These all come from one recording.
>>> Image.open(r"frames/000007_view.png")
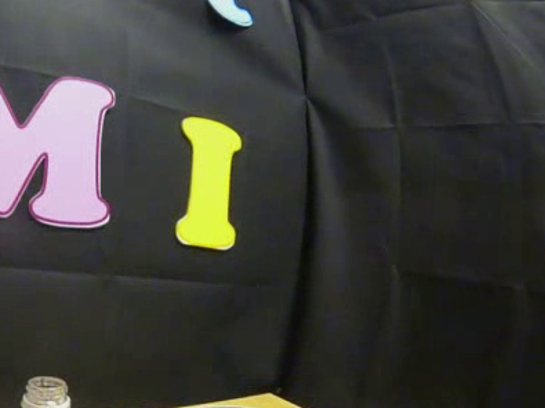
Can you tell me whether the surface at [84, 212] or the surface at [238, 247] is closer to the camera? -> the surface at [84, 212]
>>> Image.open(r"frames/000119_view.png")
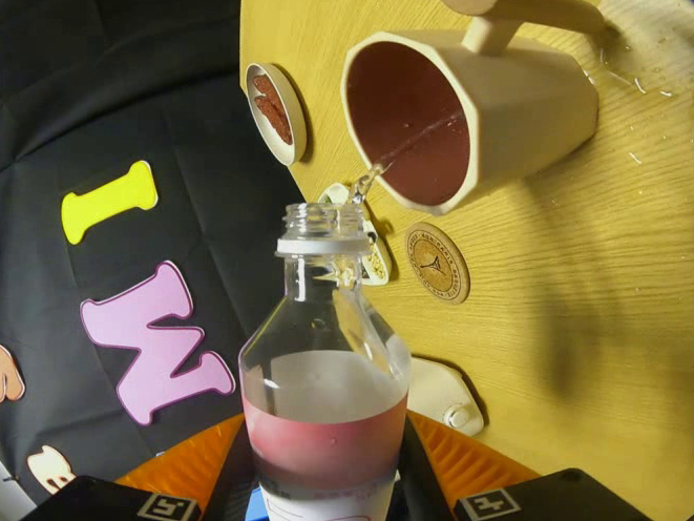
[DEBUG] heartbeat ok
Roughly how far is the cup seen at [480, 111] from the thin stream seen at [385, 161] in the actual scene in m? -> 0.068 m
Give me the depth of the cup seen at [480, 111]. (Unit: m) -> 0.087 m
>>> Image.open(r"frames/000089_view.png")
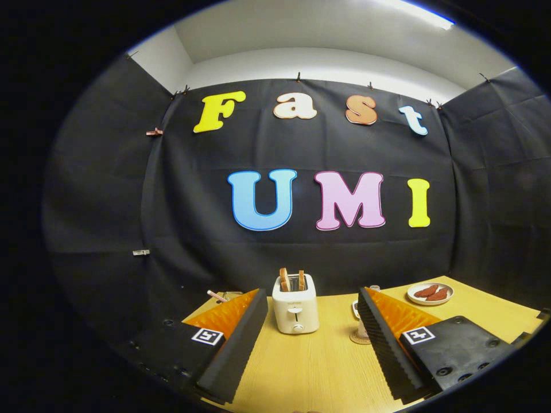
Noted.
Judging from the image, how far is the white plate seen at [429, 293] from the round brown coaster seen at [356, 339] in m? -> 0.388 m
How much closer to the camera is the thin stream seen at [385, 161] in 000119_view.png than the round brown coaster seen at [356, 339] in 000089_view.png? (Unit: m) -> 0.191 m
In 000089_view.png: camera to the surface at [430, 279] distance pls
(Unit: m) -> 0.730 m
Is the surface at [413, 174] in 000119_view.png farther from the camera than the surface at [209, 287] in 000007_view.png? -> no
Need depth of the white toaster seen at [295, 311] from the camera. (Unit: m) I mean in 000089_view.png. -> 0.405 m
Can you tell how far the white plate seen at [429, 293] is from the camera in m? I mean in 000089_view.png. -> 0.455 m
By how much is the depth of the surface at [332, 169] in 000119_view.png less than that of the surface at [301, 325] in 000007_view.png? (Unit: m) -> 0.632 m
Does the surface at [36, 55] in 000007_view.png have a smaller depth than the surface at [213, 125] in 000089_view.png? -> yes
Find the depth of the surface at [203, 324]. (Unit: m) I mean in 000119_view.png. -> 0.664 m
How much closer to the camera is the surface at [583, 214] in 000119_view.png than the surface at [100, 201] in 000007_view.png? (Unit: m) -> 0.533 m
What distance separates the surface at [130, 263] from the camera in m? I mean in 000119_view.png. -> 0.674 m
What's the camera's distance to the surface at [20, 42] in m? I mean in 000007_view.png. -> 0.648 m
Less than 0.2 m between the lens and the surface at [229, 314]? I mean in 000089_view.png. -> yes
